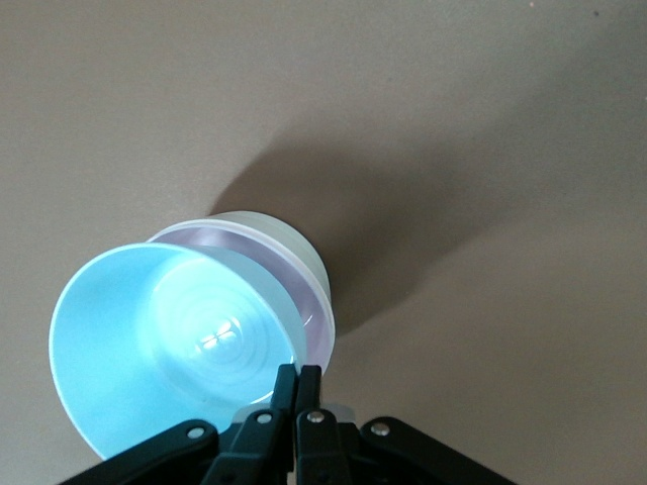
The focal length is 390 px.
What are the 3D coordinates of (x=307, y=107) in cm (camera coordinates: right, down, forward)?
(-1.0, -7.4, 21.1)

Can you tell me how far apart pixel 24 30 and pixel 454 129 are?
0.820ft

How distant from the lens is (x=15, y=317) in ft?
1.002

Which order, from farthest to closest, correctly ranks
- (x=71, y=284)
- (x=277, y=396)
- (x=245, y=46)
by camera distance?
(x=245, y=46) > (x=71, y=284) > (x=277, y=396)

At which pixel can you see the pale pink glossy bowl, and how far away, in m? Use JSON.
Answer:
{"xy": [308, 304], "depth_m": 0.193}

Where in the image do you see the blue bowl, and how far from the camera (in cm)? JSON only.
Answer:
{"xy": [176, 344], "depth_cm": 20.0}

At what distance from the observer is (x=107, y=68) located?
224 mm

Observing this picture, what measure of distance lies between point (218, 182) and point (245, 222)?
0.050 meters

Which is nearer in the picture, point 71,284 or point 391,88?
point 71,284

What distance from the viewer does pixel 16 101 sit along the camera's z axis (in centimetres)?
24.0

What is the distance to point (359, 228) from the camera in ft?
0.758

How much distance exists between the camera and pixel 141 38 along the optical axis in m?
0.214

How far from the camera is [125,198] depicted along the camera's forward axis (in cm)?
25.2

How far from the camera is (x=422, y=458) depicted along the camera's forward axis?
0.097 metres

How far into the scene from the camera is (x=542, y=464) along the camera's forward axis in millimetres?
264

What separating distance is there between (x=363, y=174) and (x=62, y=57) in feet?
0.620

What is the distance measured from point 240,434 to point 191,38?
0.649 ft

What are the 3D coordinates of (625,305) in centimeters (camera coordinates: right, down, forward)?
(16.6, 3.4, 21.4)

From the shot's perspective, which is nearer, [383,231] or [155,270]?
[155,270]
